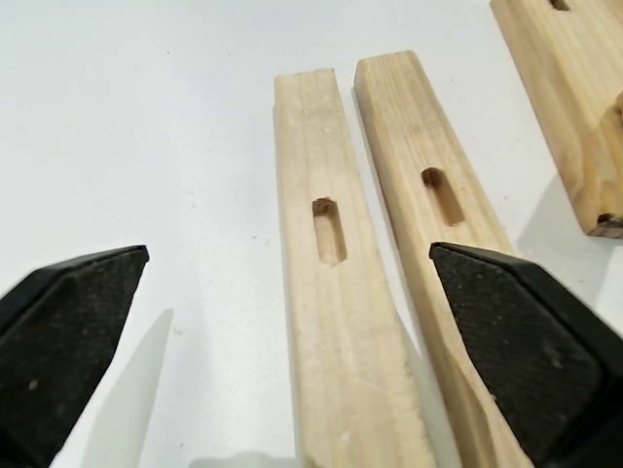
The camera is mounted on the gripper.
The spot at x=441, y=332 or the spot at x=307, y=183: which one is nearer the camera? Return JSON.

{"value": "spot at x=441, y=332"}

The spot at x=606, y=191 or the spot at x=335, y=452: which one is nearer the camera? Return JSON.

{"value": "spot at x=335, y=452"}

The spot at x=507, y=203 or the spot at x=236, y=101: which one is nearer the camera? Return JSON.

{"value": "spot at x=507, y=203"}

